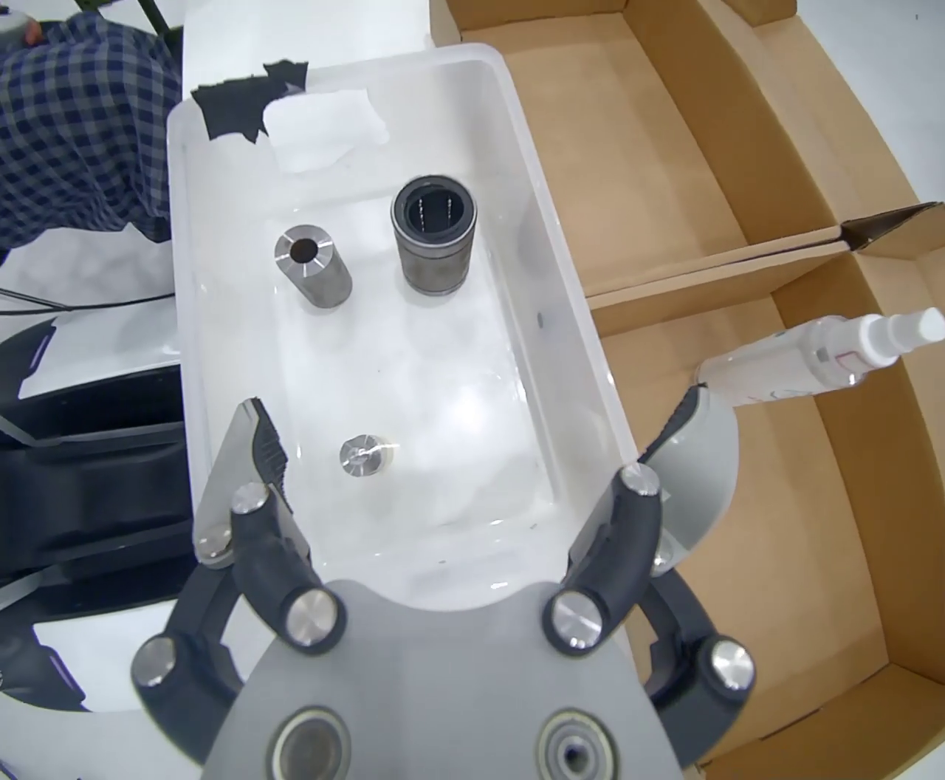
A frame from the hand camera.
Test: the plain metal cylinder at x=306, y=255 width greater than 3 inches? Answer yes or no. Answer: no
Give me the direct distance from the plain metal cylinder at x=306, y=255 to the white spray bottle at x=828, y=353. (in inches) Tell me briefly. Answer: Around 11.9 inches.
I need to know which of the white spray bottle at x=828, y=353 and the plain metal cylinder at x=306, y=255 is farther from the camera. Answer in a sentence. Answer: The plain metal cylinder is the farther one.
